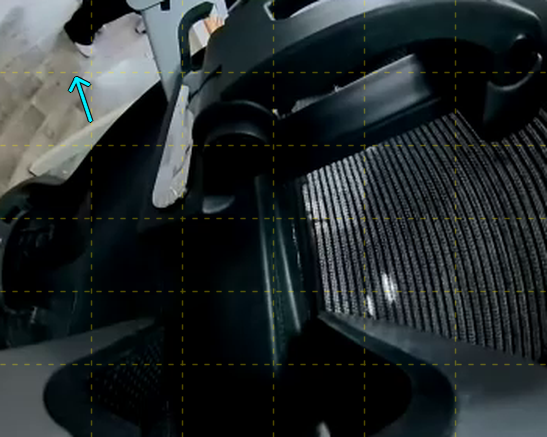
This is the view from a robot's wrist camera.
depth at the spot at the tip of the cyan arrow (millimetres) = 1093
